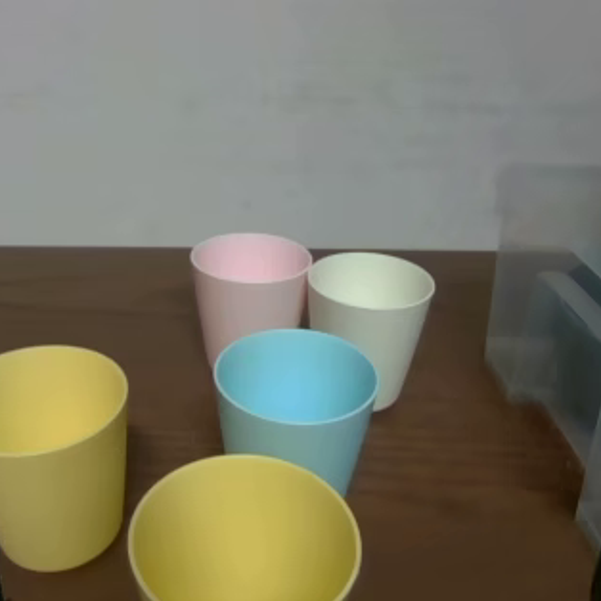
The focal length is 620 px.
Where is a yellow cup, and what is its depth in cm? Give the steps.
Pixel: (33, 412)
Opposite edges: (33, 347), (33, 569)
Apparent size = 569 - 347 = 222 px
Real size: about 10.0 cm
Distance = focal length * real size / apparent size = 620 * 10.0 / 222 = 27.9 cm
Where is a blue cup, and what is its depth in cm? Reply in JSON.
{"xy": [295, 379], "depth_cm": 32.2}
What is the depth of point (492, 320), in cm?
44.3
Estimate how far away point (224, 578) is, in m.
0.259
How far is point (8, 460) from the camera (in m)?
0.232
